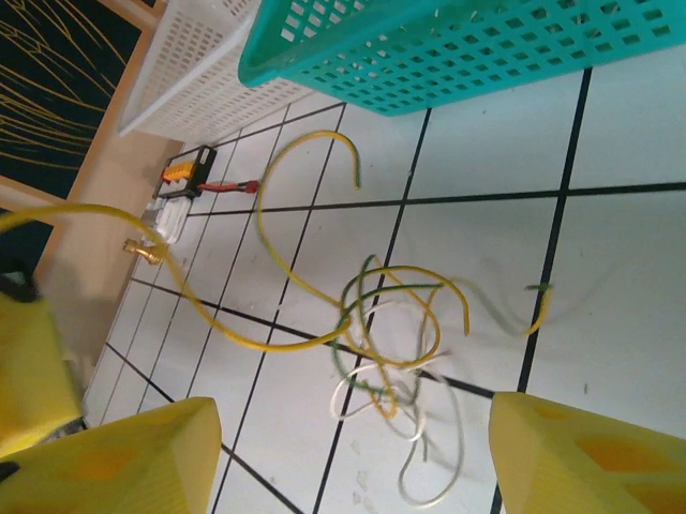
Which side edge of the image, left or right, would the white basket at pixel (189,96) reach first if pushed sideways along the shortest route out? left
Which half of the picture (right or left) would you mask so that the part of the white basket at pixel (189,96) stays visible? right
